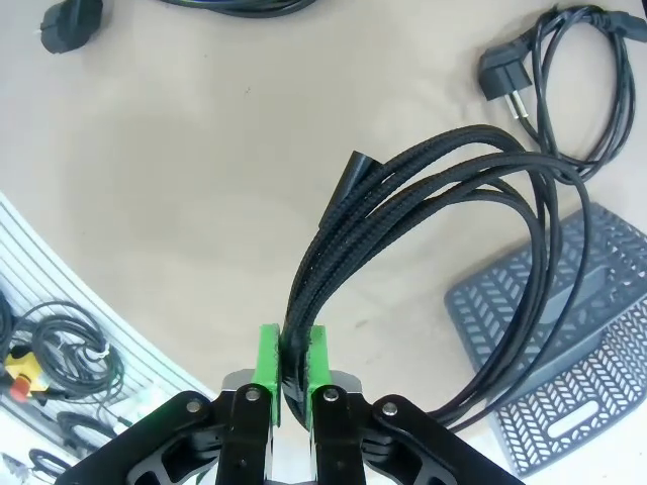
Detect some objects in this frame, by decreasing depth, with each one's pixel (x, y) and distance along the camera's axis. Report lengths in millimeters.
- coiled black cable: [74, 352], 523 mm
- gray plastic basket: [593, 374], 417 mm
- black power cord: [500, 72], 203 mm
- black power plug: [501, 72], 203 mm
- black power plug: [66, 26], 154 mm
- black power cord: [367, 213], 118 mm

